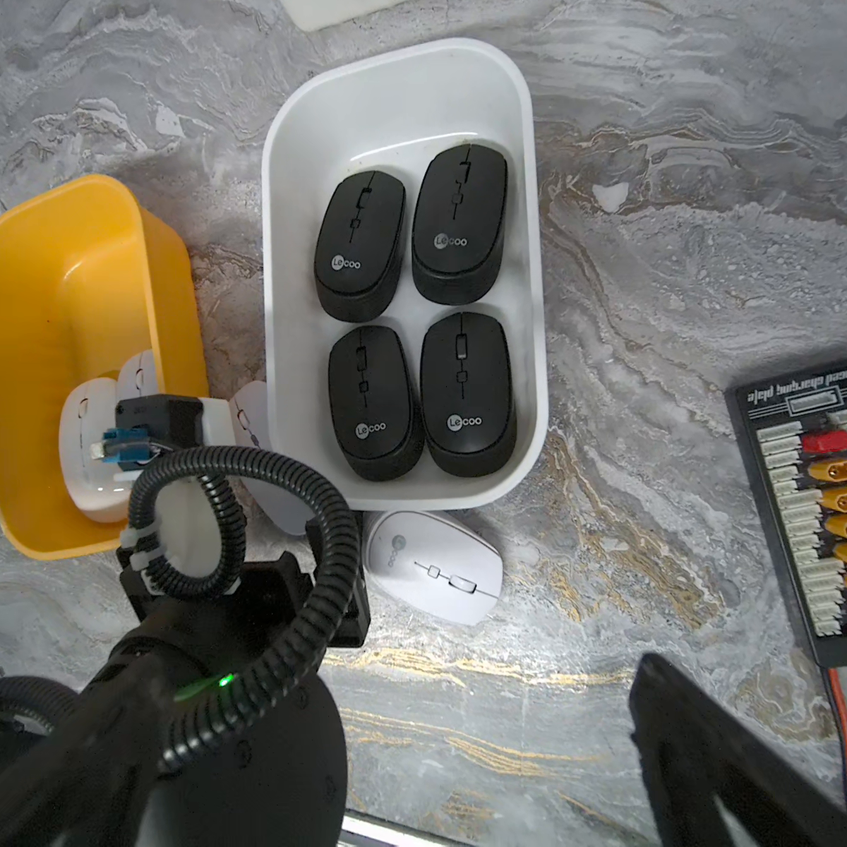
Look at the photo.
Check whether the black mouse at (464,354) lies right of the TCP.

Yes

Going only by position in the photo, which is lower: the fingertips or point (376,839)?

Point (376,839)

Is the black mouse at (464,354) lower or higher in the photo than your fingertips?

Higher

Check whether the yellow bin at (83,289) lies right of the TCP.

No

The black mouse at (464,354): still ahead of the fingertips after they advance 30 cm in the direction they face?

No

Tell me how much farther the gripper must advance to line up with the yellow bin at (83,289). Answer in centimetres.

34.7

